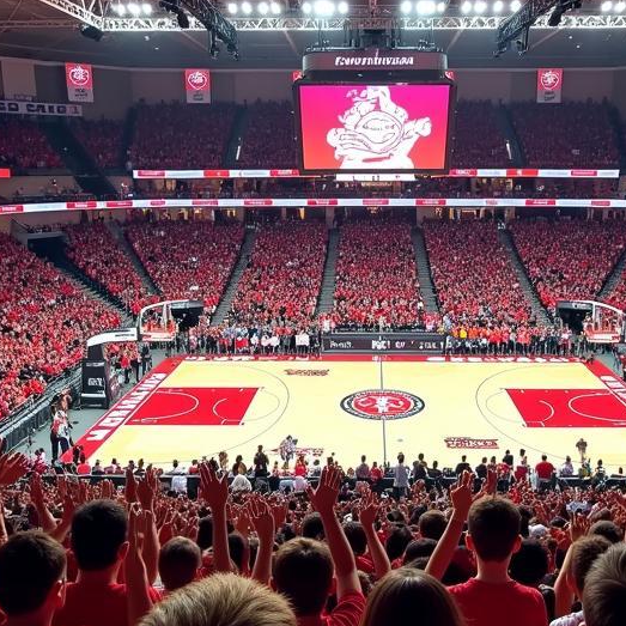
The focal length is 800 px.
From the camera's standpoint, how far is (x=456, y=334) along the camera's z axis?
31349mm

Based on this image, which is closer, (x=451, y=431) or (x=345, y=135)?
(x=451, y=431)

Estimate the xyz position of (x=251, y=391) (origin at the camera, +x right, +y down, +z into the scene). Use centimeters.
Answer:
(-199, 262, 2633)

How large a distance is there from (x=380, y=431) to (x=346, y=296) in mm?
14142

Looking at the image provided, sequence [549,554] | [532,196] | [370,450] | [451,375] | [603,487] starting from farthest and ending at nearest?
[532,196] → [451,375] → [370,450] → [603,487] → [549,554]

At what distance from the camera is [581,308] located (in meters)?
33.5

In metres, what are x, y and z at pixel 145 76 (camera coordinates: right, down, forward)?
(-9.34, -13.25, 46.96)

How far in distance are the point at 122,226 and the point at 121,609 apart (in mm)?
40764

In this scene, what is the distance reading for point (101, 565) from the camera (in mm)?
4275

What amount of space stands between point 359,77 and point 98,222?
20.1 m

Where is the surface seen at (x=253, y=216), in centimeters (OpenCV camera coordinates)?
(-328, -535, 4545)

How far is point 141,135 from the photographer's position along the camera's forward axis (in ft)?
147

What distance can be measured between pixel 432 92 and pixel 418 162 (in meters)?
2.49

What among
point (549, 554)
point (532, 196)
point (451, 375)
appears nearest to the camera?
point (549, 554)

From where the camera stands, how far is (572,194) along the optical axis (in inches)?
1658

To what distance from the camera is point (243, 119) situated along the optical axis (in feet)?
150

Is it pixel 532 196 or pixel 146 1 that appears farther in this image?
pixel 532 196

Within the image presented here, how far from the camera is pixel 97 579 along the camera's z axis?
4231 mm

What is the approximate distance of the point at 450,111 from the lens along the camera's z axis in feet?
96.5

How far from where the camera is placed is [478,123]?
4404 cm

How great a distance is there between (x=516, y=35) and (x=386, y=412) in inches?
473

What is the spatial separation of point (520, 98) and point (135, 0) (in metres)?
24.5
